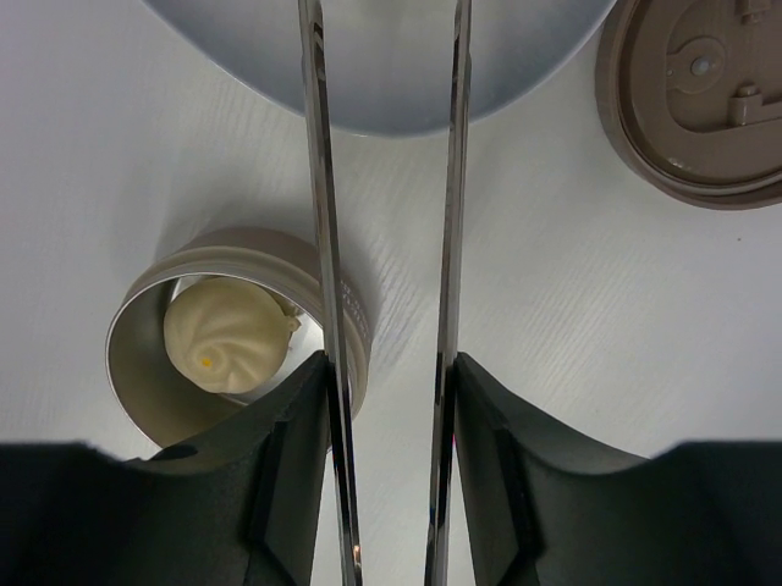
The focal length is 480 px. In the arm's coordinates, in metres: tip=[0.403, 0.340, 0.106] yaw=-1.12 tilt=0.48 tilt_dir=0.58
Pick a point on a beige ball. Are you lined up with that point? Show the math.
Beige ball: at (226, 330)
Spot straight below the gripper: (405, 263)
Gap right in the picture ≈ -0.078 m
Gap up in the picture ≈ -0.020 m
Picture right, in the arm's axes = (cos(yaw), sin(yaw)) = (cos(-1.12), sin(-1.12)) = (0.436, -0.900)
Picture up, in the arm's axes = (-sin(yaw), cos(yaw)) = (0.900, 0.436)
Move = gap right * picture right + gap up * picture up = -0.078 * (0.436, -0.900) + (-0.020) * (0.900, 0.436) = (-0.052, 0.061) m
Target = tip + move = (0.403, 0.340) + (-0.052, 0.061) = (0.351, 0.401) m
Length of the move = sqrt((-0.052)^2 + 0.061^2) = 0.080 m
Lined up (within 0.02 m)? 0.080 >= 0.02, so no
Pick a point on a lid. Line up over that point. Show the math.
Lid: at (688, 88)
Spot straight below the gripper: (405, 263)
Gap right in the picture ≈ 0.116 m
Gap up in the picture ≈ 0.078 m
Picture right, in the arm's axes = (cos(yaw), sin(yaw)) = (cos(-1.12), sin(-1.12)) = (0.436, -0.900)
Picture up, in the arm's axes = (-sin(yaw), cos(yaw)) = (0.900, 0.436)
Move = gap right * picture right + gap up * picture up = 0.116 * (0.436, -0.900) + 0.078 * (0.900, 0.436) = (0.121, -0.070) m
Target = tip + move = (0.403, 0.340) + (0.121, -0.070) = (0.524, 0.270) m
Length of the move = sqrt(0.121^2 + (-0.070)^2) = 0.140 m
Lined up before the move (within 0.02 m)? 0.140 >= 0.02, so no
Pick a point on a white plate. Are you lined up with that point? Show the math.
White plate: at (389, 51)
Spot straight below the gripper: (405, 263)
Gap right in the picture ≈ -0.005 m
Gap up in the picture ≈ 0.093 m
Picture right, in the arm's axes = (cos(yaw), sin(yaw)) = (cos(-1.12), sin(-1.12)) = (0.436, -0.900)
Picture up, in the arm's axes = (-sin(yaw), cos(yaw)) = (0.900, 0.436)
Move = gap right * picture right + gap up * picture up = -0.005 * (0.436, -0.900) + 0.093 * (0.900, 0.436) = (0.082, 0.045) m
Target = tip + move = (0.403, 0.340) + (0.082, 0.045) = (0.485, 0.385) m
Length of the move = sqrt(0.082^2 + 0.045^2) = 0.094 m
Lined up (within 0.02 m)? 0.094 >= 0.02, so no
